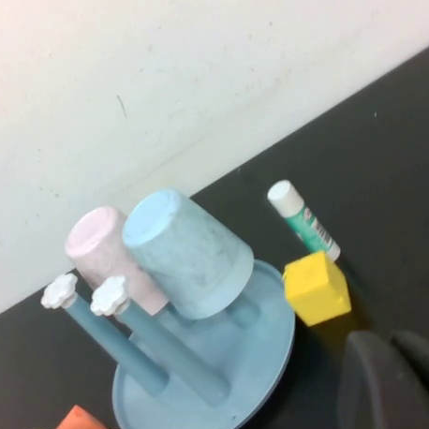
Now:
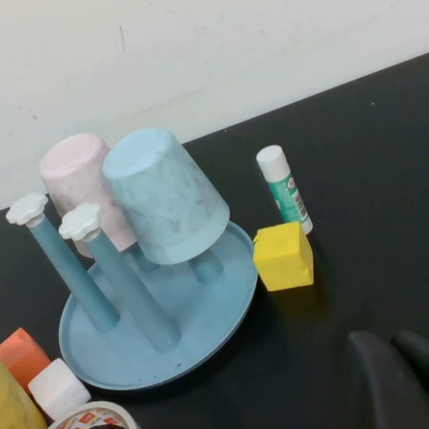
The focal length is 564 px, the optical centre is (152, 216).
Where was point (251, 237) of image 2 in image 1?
[281, 273]
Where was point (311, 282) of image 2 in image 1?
[349, 308]
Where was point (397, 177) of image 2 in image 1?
[413, 186]
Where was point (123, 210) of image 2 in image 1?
[149, 274]
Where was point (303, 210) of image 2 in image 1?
[326, 236]
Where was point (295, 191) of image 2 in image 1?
[313, 220]
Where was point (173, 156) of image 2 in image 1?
[186, 214]
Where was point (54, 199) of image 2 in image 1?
[84, 275]
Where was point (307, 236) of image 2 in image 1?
[336, 262]
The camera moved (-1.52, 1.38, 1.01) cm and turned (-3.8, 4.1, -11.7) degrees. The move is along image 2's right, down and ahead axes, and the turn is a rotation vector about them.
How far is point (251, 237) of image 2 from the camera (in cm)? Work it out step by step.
Same point in image 1: (281, 273)
Lens distortion: small
Corrected for the turn = (281, 273) rotated by (3.8, -4.1, 11.7) degrees = (229, 256)
Parallax in x = 229 - 251 = -22 px
Pixels from centre = 229 - 152 = 77 px
Depth = (focal length × move right - pixels from centre × move ahead) / parallax = (564 × (-1.52) - 77 × 1.01) / (-22) = (-857.28 - 77.77) / (-22) = -935.05 / (-22) = 42.5 cm
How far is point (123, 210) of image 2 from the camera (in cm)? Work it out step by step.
Same point in image 1: (149, 274)
Lens distortion: small
Corrected for the turn = (149, 274) rotated by (3.8, -4.1, 11.7) degrees = (101, 231)
Parallax in x = 101 - 123 = -22 px
Pixels from centre = 101 - 152 = -51 px
Depth = (focal length × move right - pixels from centre × move ahead) / parallax = (564 × (-1.52) - (-51) × 1.01) / (-22) = (-857.28 - (-51.51)) / (-22) = -805.77 / (-22) = 36.6 cm
